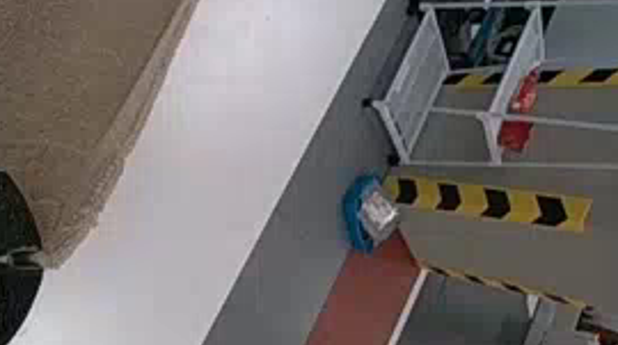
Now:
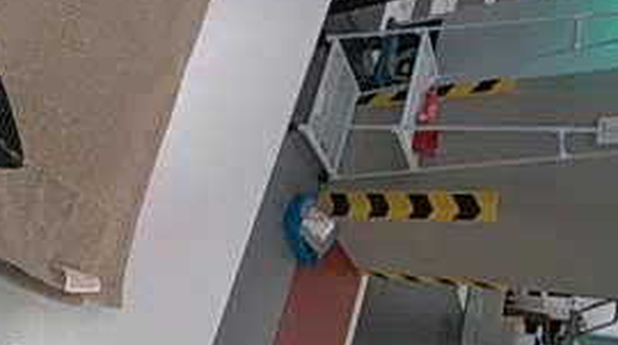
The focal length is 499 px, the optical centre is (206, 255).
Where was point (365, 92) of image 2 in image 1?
[455, 71]
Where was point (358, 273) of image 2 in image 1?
[417, 266]
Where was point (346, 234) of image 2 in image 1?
[409, 224]
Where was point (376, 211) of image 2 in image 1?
[446, 203]
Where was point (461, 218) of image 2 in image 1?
[541, 223]
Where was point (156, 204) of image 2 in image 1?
[143, 186]
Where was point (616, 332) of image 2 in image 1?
out of view
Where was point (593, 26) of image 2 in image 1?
out of view
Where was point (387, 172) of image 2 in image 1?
[466, 162]
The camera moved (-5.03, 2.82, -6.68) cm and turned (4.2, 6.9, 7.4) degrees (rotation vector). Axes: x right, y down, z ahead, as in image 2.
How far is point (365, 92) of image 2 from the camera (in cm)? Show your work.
In image 1: (455, 71)
Lens distortion: small
Without the rotation = (455, 71) rotated by (-4.2, -6.9, -7.4) degrees = (358, 95)
Parallax in x = 358 - 365 = -7 px, too small to triangulate
Depth by eye ~ 267.8 cm
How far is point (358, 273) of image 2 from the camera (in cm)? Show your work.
In image 1: (417, 266)
Lens distortion: small
Without the rotation = (417, 266) rotated by (-4.2, -6.9, -7.4) degrees = (352, 279)
Parallax in x = 352 - 358 = -6 px, too small to triangulate
Depth by eye ~ 304.0 cm
